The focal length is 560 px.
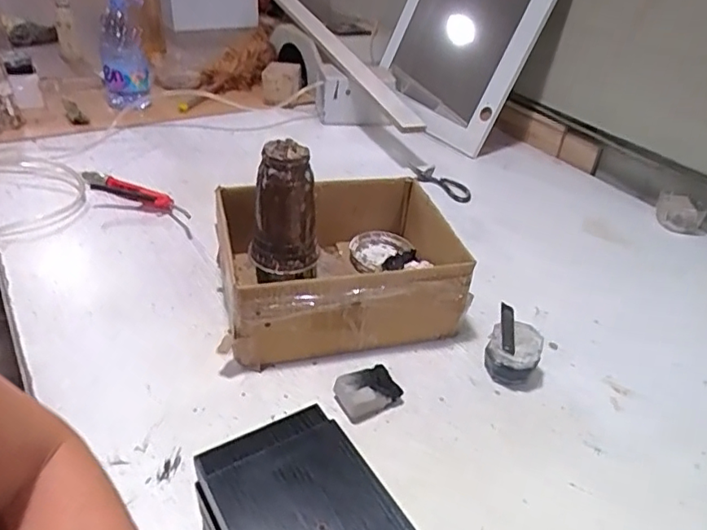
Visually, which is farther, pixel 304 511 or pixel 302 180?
pixel 302 180

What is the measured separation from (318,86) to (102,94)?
25.07 inches

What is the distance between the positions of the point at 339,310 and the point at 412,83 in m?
1.419

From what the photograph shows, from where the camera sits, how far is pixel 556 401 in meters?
0.715

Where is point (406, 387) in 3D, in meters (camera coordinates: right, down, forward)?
(0.069, 0.156, 0.720)

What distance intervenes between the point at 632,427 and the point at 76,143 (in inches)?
50.65

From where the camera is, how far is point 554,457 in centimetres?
63.8

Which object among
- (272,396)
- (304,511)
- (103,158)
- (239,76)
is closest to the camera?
(304,511)

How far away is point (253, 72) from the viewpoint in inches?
74.40

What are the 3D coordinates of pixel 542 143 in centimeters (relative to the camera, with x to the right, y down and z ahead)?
(52.9, -33.9, 155.1)

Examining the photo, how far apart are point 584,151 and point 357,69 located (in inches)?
26.21

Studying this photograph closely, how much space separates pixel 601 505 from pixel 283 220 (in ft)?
1.606

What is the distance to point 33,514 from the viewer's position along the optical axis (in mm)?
359

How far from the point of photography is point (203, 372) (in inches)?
28.57

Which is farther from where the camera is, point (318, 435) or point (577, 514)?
point (577, 514)

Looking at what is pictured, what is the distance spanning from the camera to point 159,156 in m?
1.352

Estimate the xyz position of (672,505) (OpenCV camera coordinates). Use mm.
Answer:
(349, 263, 603)

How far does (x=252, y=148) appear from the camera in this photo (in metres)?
1.406

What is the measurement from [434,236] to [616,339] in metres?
0.312

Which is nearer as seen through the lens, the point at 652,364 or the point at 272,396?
the point at 272,396

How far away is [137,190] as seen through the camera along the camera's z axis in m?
1.087

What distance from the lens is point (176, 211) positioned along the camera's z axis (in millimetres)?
1044

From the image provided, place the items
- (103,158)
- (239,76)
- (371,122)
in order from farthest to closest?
(239,76) → (371,122) → (103,158)
